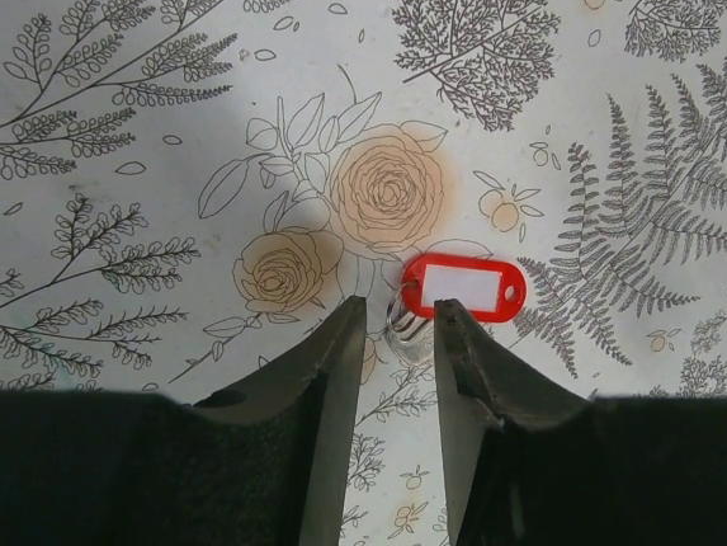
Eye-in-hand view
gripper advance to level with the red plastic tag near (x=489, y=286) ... 0.020m
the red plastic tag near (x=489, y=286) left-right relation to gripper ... right
